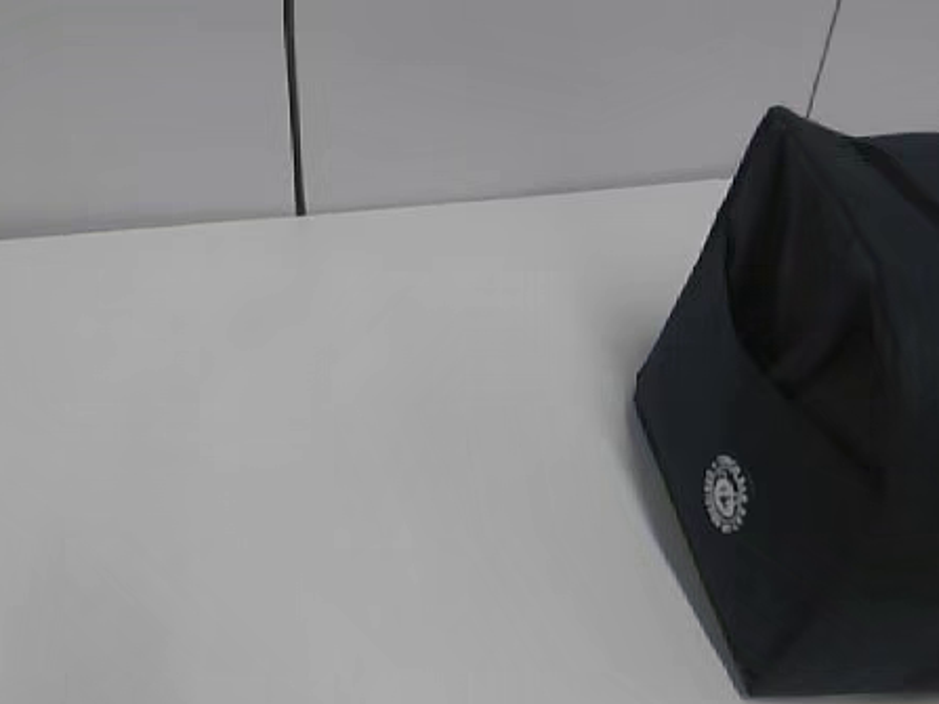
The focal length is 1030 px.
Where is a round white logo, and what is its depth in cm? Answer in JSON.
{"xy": [725, 482], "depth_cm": 43.9}
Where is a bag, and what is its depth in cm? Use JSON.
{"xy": [893, 358], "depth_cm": 35.1}
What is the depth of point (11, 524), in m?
0.46
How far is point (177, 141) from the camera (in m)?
0.57
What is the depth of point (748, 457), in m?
0.42
